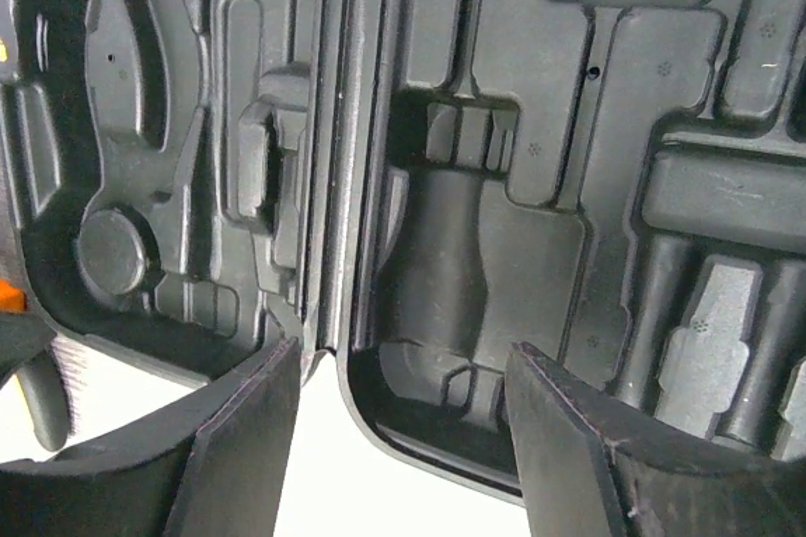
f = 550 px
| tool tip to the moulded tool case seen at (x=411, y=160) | 6 cm |
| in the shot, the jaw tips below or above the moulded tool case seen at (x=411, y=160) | below |
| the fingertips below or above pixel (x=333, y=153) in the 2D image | below |
